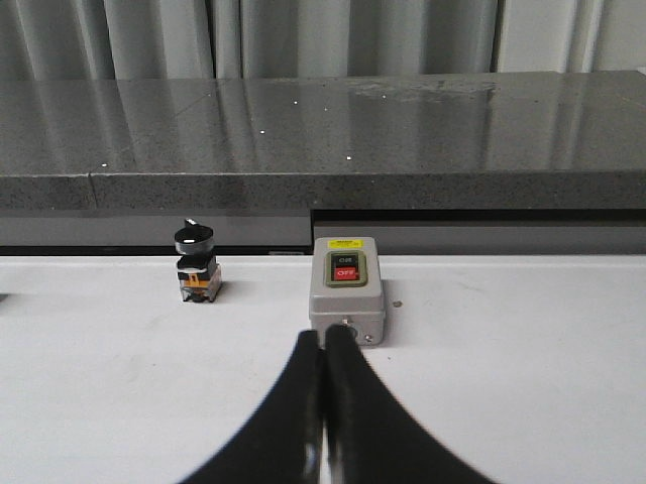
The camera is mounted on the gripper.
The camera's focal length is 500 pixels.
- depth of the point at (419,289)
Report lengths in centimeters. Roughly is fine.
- About 48cm from the camera.
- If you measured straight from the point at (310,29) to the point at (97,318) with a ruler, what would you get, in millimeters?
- 841mm
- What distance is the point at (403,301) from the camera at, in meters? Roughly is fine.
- The camera is 0.46m from the point at (403,301).
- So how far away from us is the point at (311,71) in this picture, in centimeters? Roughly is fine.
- Estimated at 112cm.
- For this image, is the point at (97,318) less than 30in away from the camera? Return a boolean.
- True
